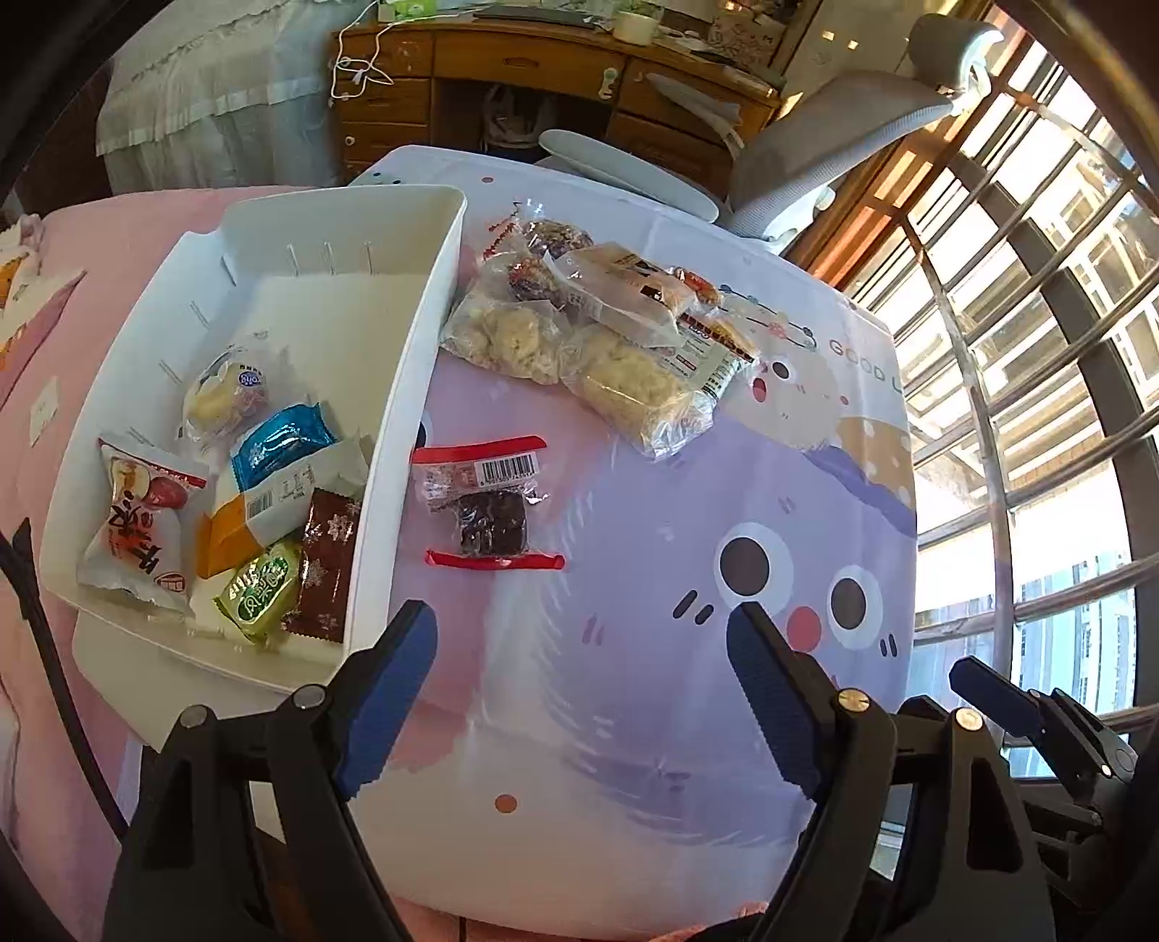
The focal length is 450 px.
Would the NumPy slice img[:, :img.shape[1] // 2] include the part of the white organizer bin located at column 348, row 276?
Yes
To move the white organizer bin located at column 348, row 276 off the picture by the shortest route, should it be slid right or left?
Left
